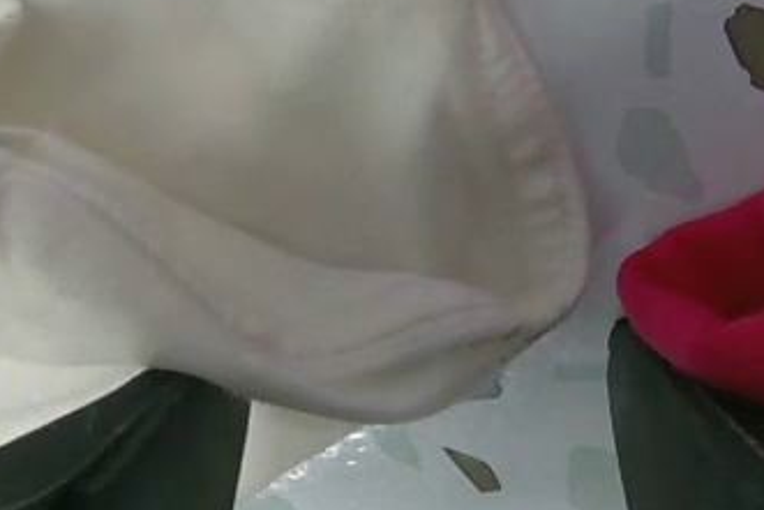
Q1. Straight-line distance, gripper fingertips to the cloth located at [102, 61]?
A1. I estimate 7.1cm.

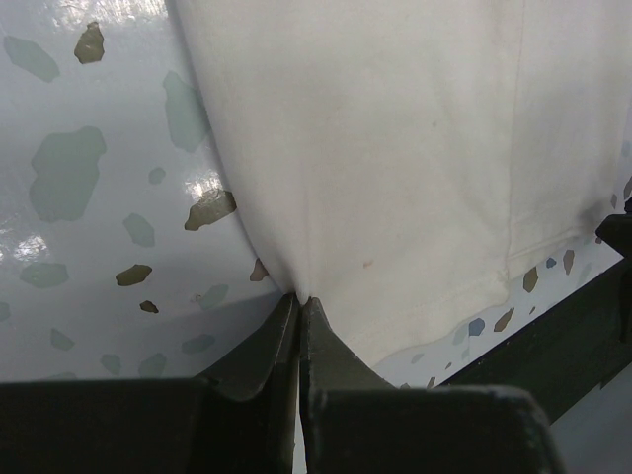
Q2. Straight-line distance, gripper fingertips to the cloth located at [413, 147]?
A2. I estimate 7.6cm.

